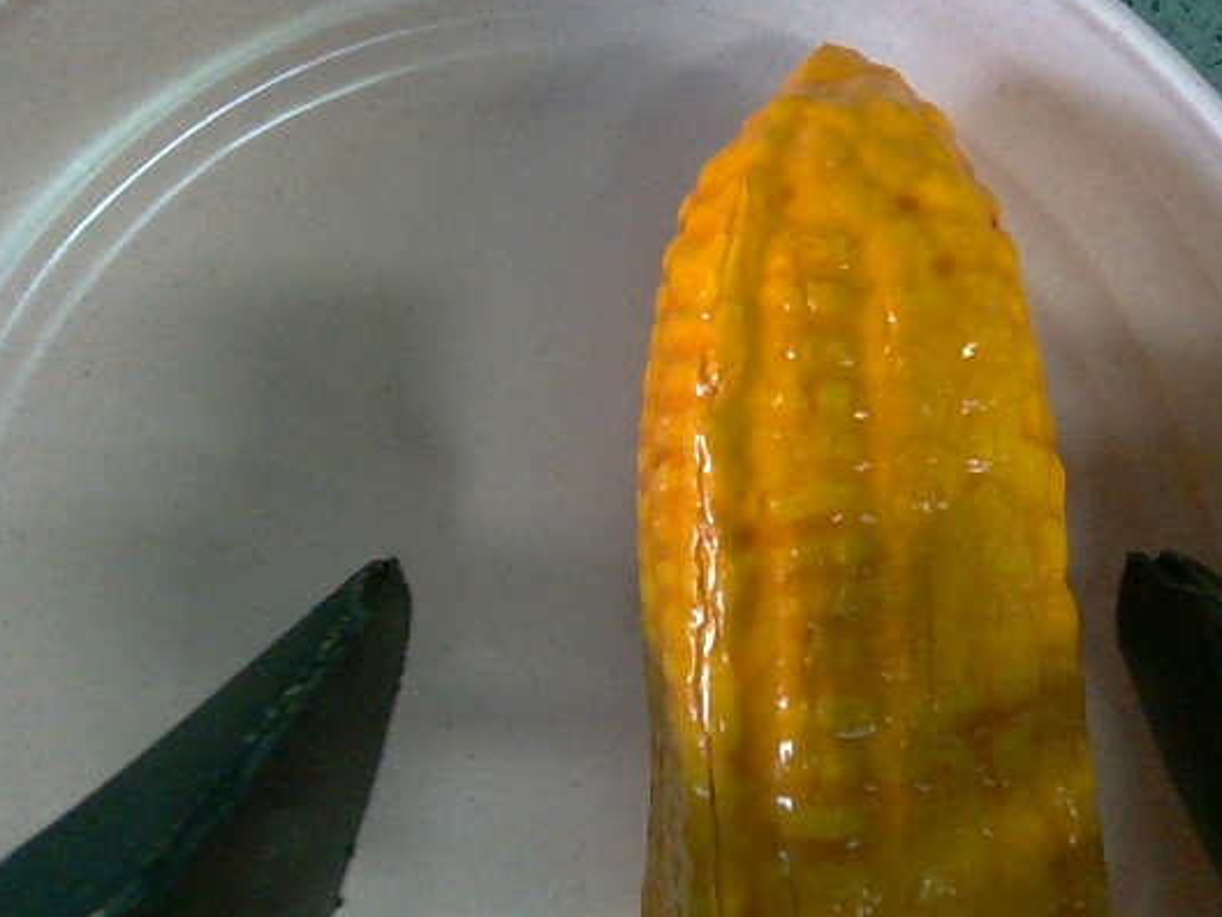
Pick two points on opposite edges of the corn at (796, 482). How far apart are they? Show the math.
Physical span ≈ 4.0 cm
Edge pixels: (641, 484), (1064, 479)
Span in the image = √((1064 - 641)² + (484 - 479)²) = 423 px
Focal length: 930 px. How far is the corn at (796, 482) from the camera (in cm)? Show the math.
Distance from the camera = focal length · physical span / span in the image = 930 · 4.0 / 423 = 8.8 cm
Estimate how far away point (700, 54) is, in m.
0.120
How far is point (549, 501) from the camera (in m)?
0.121
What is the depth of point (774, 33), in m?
0.115
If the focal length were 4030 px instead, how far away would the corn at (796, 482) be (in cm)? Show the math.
Distance from the camera = focal length · physical span / span in the image = 4030 · 4.0 / 423 = 38.1 cm
